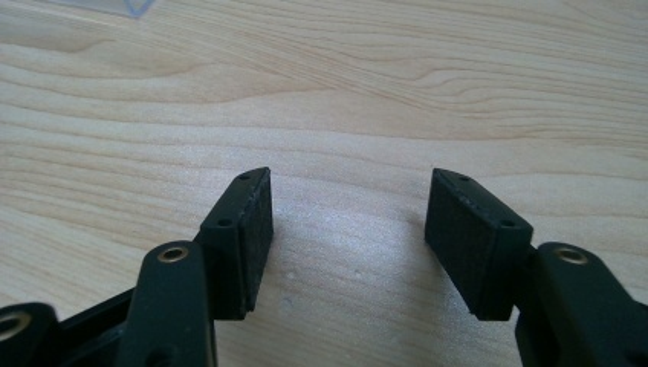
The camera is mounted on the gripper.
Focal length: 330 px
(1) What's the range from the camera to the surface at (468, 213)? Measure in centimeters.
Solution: Approximately 7.5 cm
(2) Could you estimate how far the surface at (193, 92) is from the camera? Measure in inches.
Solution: Approximately 5.5 in
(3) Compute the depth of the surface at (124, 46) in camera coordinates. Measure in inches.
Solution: Approximately 6.0 in
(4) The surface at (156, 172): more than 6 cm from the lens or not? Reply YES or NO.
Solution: YES
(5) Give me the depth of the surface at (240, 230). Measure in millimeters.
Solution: Approximately 68 mm
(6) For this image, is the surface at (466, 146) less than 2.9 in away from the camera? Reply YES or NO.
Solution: NO
